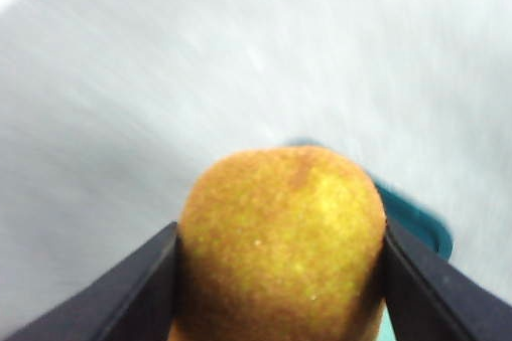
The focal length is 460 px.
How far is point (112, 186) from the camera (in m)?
0.415
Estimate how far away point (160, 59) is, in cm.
48.8
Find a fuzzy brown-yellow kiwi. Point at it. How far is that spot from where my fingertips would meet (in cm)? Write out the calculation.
Where the fingertips would meet: at (285, 233), depth ≈ 12.3 cm
Fuzzy brown-yellow kiwi: at (281, 225), depth ≈ 9.8 cm
Ahead = object depth - fingertip depth = 9.8 - 12.3 = -2.5 cm
Right of the fingertips ≈ -0.1 cm
Down from the fingertips ≈ -0.8 cm
Total distance = sqrt(ahead^2 + right^2 + down^2) = sqrt((-2.5)^2 + (-0.1)^2 + (-0.8)^2) = 2.6 cm
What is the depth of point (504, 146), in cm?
44.8
